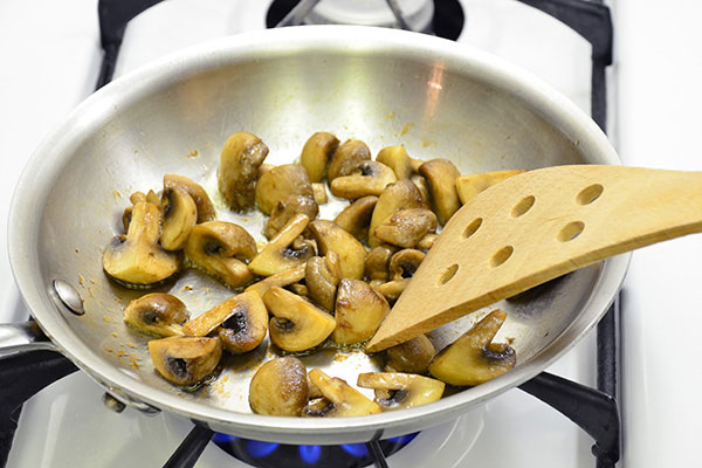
> Work out how long the sliced mushroom @ (401, 389) is.
(A) 3 centimeters (B) 2 centimeters
A
> Find the distance between the sliced mushroom @ (401, 389) and the camera.
(A) 25 centimeters (B) 49 centimeters
B
